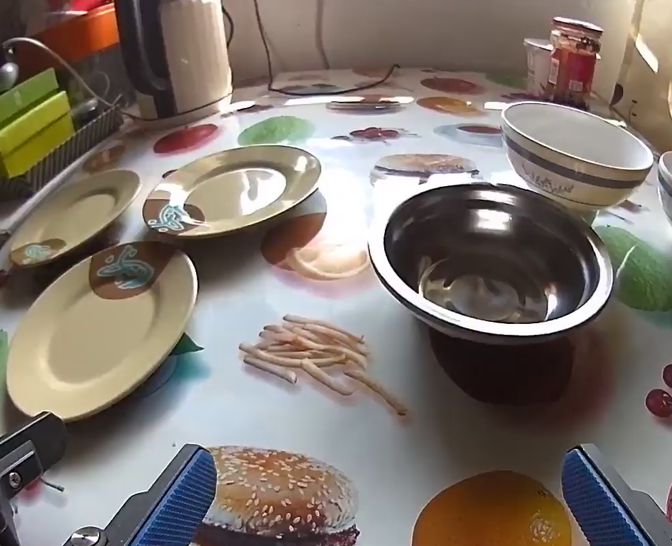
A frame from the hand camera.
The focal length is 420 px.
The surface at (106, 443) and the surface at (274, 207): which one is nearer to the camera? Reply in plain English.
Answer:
Of the surface at (106, 443) and the surface at (274, 207), the one in front from the camera's view is the surface at (106, 443).
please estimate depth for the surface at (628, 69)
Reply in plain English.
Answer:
The surface at (628, 69) sits 19.6 inches from the camera.
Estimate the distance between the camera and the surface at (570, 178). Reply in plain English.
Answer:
The camera is separated from the surface at (570, 178) by 8.5 inches.
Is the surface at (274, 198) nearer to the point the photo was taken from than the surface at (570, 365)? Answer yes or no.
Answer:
no
